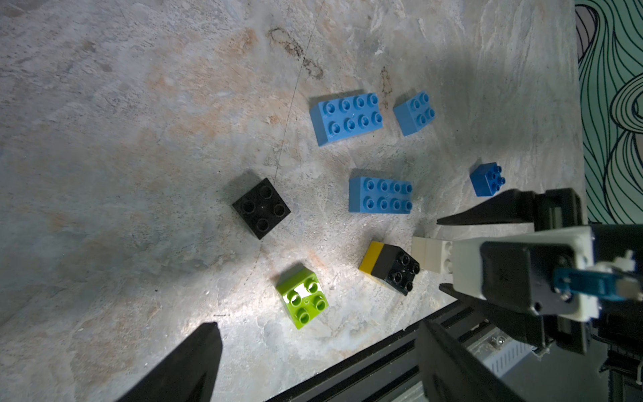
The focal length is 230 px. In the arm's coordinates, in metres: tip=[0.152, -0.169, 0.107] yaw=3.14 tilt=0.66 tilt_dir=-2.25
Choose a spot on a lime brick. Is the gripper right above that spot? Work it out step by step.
Lime brick: pixel (303, 300)
Where the gripper would land: (264, 273)
Gap right in the picture ~ 0.026 m
Gap up in the picture ~ -0.020 m
Picture right, in the arm's axes = (cos(yaw), sin(yaw)) = (cos(3.14), sin(3.14)) = (-1.000, 0.002)
Picture up, in the arm's axes = (-sin(yaw), cos(yaw)) = (-0.002, -1.000)
Move = gap right * picture right + gap up * picture up = 0.026 * (-1.000, 0.002) + (-0.020) * (-0.002, -1.000) = (-0.026, 0.020) m
New position = tip + move = (0.152, -0.169) + (-0.026, 0.020) = (0.126, -0.149) m
Distance to move = sqrt((-0.026)**2 + 0.020**2) = 0.033 m
Lined up (within 0.02 m)? 0.033 >= 0.02, so no
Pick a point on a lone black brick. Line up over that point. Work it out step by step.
Lone black brick: pixel (260, 207)
Where the gripper would land: (264, 273)
Gap right in the picture ~ -0.007 m
Gap up in the picture ~ 0.051 m
Picture right, in the arm's axes = (cos(yaw), sin(yaw)) = (cos(3.14), sin(3.14)) = (-1.000, 0.002)
Picture up, in the arm's axes = (-sin(yaw), cos(yaw)) = (-0.002, -1.000)
Move = gap right * picture right + gap up * picture up = -0.007 * (-1.000, 0.002) + 0.051 * (-0.002, -1.000) = (0.007, -0.051) m
New position = tip + move = (0.152, -0.169) + (0.007, -0.051) = (0.159, -0.220) m
Distance to move = sqrt(0.007**2 + (-0.051)**2) = 0.051 m
Lined up already (within 0.02 m)? 0.051 >= 0.02, so no
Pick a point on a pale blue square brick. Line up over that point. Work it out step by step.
Pale blue square brick: pixel (414, 113)
Where the gripper would land: (264, 273)
Gap right in the picture ~ 0.153 m
Gap up in the picture ~ 0.144 m
Picture right, in the arm's axes = (cos(yaw), sin(yaw)) = (cos(3.14), sin(3.14)) = (-1.000, 0.002)
Picture up, in the arm's axes = (-sin(yaw), cos(yaw)) = (-0.002, -1.000)
Move = gap right * picture right + gap up * picture up = 0.153 * (-1.000, 0.002) + 0.144 * (-0.002, -1.000) = (-0.153, -0.144) m
New position = tip + move = (0.152, -0.169) + (-0.153, -0.144) = (-0.001, -0.313) m
Distance to move = sqrt((-0.153)**2 + (-0.144)**2) = 0.210 m
Lined up already (within 0.02 m)? 0.210 >= 0.02, so no
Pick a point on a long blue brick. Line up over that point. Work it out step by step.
Long blue brick: pixel (346, 118)
Where the gripper would land: (264, 273)
Gap right in the picture ~ 0.068 m
Gap up in the picture ~ 0.124 m
Picture right, in the arm's axes = (cos(yaw), sin(yaw)) = (cos(3.14), sin(3.14)) = (-1.000, 0.002)
Picture up, in the arm's axes = (-sin(yaw), cos(yaw)) = (-0.002, -1.000)
Move = gap right * picture right + gap up * picture up = 0.068 * (-1.000, 0.002) + 0.124 * (-0.002, -1.000) = (-0.068, -0.124) m
New position = tip + move = (0.152, -0.169) + (-0.068, -0.124) = (0.084, -0.293) m
Distance to move = sqrt((-0.068)**2 + (-0.124)**2) = 0.141 m
Lined up already (within 0.02 m)? 0.141 >= 0.02, so no
